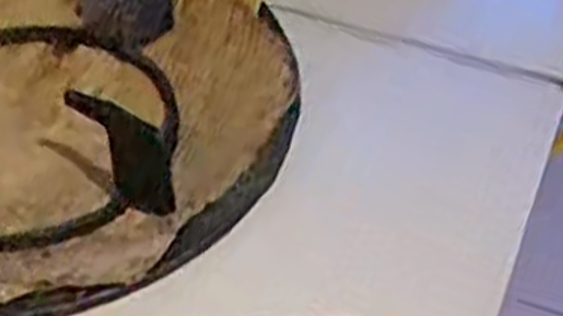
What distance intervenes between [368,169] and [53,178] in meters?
0.288

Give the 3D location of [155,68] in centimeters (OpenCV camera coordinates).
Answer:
(-7.5, -5.3, 63.3)

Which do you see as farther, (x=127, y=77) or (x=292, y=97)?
(x=127, y=77)

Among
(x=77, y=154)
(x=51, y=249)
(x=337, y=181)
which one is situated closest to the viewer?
(x=51, y=249)

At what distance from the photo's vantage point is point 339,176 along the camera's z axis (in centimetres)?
81.4

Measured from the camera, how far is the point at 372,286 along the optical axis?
2.919 feet

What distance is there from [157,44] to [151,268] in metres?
0.197

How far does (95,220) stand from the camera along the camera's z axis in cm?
56.0

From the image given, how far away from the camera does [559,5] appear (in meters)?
0.905

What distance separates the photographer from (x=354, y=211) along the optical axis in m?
0.839

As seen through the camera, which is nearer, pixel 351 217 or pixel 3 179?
pixel 3 179

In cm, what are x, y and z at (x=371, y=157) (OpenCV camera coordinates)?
(6.6, -0.1, 79.4)

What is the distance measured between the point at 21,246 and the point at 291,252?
1.178 ft

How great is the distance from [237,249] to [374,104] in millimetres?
195

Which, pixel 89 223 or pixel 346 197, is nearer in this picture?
pixel 89 223

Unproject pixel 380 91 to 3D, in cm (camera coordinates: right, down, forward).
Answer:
(6.7, -4.6, 73.2)

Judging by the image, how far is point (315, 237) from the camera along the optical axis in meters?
0.860

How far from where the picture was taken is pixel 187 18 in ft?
2.106

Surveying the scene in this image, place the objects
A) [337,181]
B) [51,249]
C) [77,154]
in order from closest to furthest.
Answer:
1. [51,249]
2. [77,154]
3. [337,181]

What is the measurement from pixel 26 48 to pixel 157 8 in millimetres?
90

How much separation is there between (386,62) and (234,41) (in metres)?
0.127

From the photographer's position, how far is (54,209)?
0.572 m

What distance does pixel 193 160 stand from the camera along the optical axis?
0.566 m
